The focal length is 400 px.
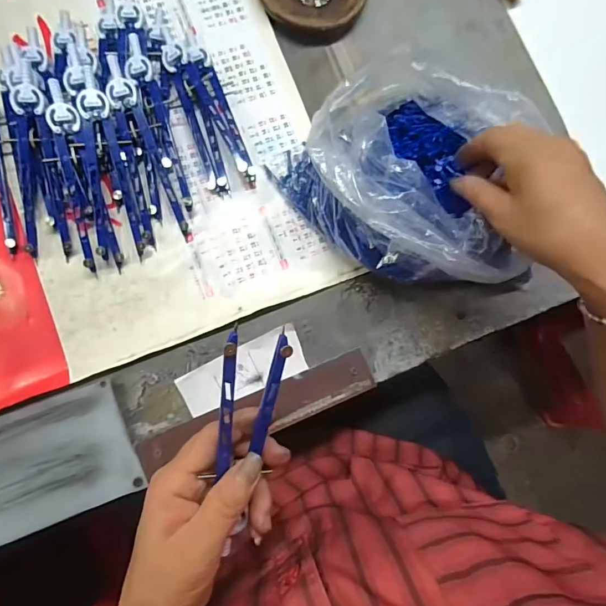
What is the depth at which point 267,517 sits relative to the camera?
0.25 metres

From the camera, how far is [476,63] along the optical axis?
416 millimetres

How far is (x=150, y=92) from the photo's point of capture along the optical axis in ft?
1.13

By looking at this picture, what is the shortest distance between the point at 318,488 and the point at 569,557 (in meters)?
0.18

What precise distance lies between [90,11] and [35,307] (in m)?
0.28

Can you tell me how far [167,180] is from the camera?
1.162 feet

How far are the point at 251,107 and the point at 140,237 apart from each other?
16.4cm

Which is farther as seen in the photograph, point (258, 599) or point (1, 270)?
point (1, 270)

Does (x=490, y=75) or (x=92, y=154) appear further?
(x=490, y=75)

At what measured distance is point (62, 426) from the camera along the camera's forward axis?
0.32m

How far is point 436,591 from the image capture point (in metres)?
0.21

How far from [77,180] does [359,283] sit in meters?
0.26

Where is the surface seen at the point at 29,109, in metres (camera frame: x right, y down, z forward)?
(-0.223, -0.157, 0.321)

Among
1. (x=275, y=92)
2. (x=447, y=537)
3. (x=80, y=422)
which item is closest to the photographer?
(x=447, y=537)

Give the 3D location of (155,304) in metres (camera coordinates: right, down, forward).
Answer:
(-0.128, 0.001, 0.347)

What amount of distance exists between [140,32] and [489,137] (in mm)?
307

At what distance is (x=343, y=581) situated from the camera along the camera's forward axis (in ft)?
0.76

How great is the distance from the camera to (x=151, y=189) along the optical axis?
352 mm

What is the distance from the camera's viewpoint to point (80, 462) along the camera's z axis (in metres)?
0.32

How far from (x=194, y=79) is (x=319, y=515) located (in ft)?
1.25

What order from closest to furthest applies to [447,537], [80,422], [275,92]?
[447,537] → [80,422] → [275,92]

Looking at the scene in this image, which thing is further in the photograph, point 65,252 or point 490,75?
point 490,75

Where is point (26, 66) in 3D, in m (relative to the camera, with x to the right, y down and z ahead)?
(-0.230, -0.197, 0.328)
